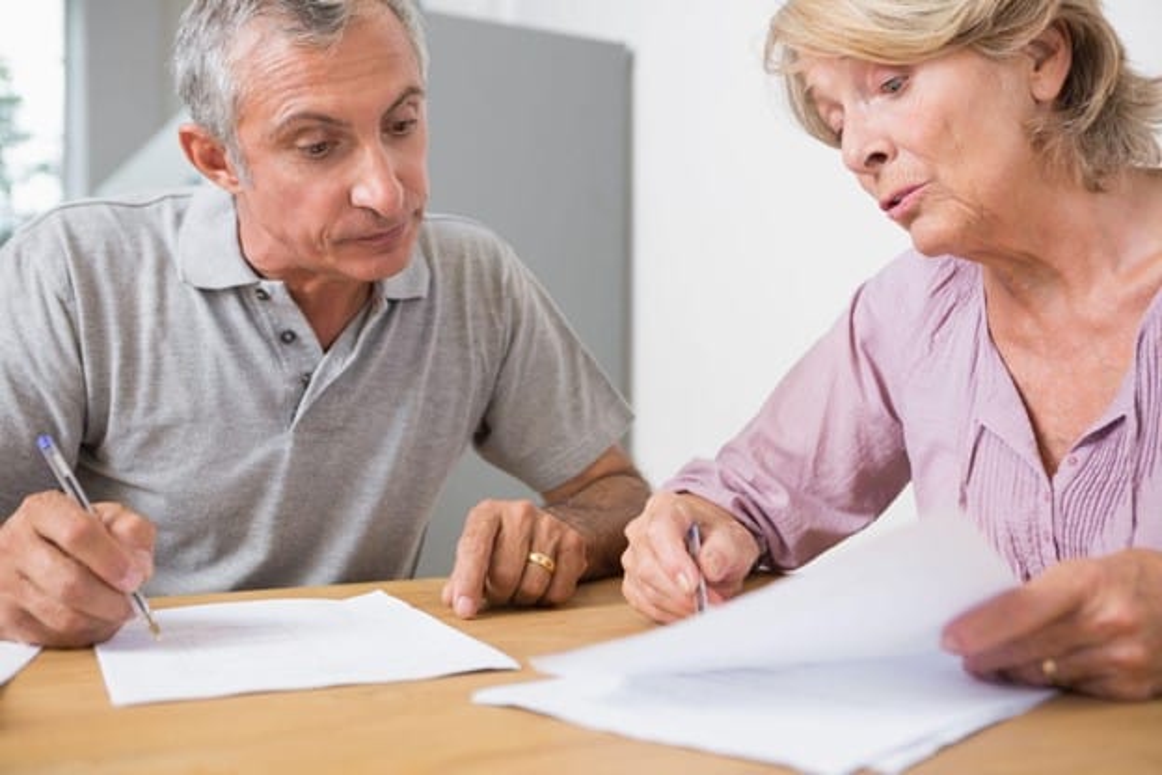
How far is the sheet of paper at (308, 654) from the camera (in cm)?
91.8
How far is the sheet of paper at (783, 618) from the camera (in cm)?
69.1
